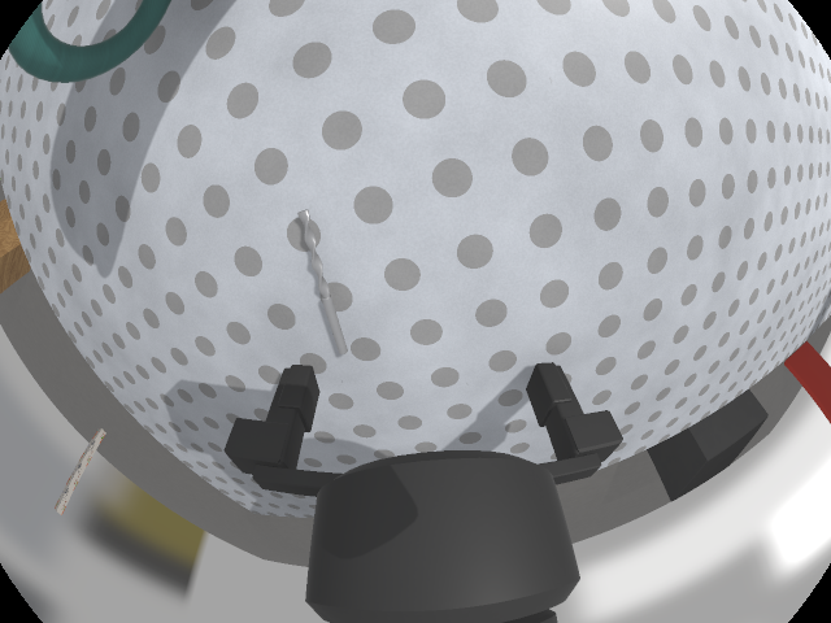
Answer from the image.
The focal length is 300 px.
Query: How far left/right must the TCP travel to sit in line with the drill bit at (322,284)?
Result: 3.6 centimetres to the left
Query: How far must you still advance to be level with the drill bit at (322,284)?
Result: 0.5 centimetres
Query: tcp to point (218,343) along the approach axis, how far
Result: 0.8 centimetres
Query: Is point (244,82) less than 7.5 centimetres from where the fingers end?
Result: Nope
Query: Align with point (218,343): left or right?
Result: Left
